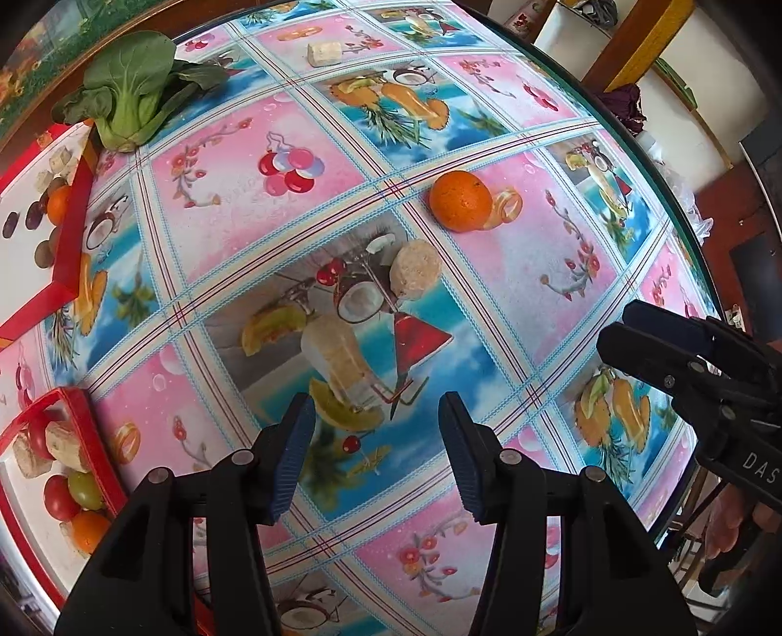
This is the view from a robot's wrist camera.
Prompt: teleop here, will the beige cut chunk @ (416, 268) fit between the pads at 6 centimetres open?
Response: Yes.

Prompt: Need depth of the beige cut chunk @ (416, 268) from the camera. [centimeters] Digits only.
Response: 14

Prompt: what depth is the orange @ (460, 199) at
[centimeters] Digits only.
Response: 15

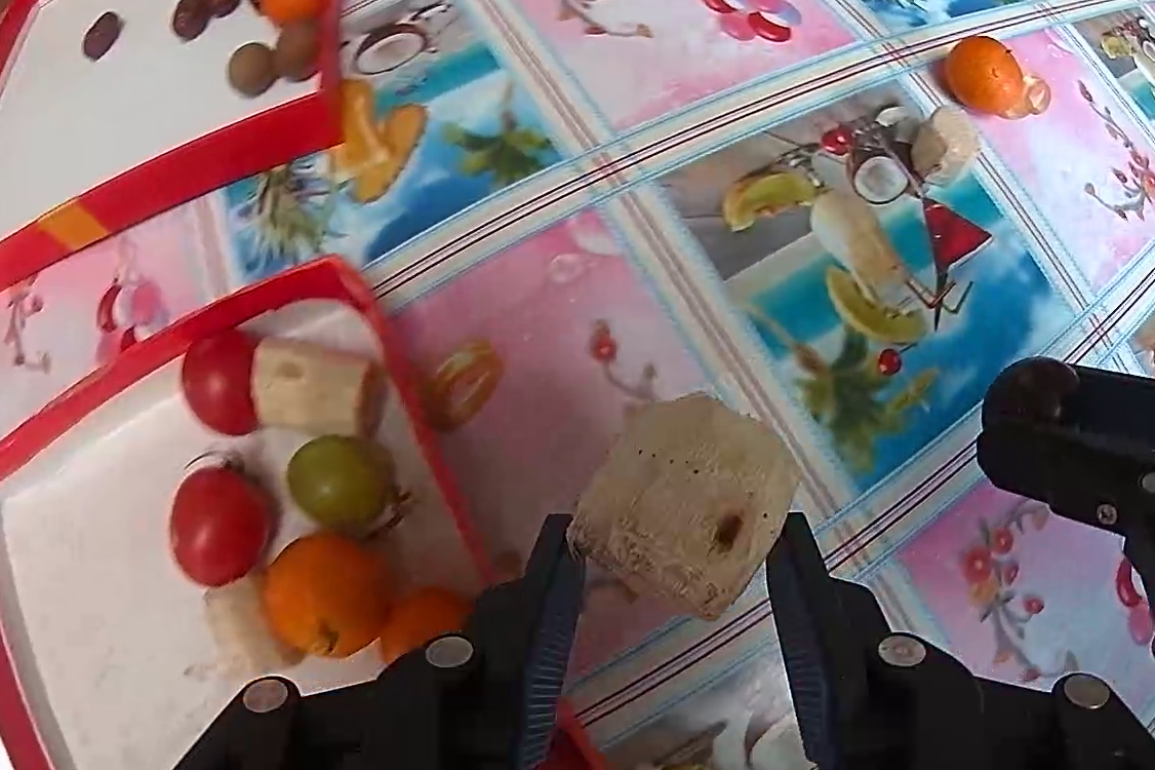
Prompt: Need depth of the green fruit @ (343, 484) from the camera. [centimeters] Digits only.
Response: 15

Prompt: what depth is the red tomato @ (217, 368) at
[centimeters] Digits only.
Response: 15

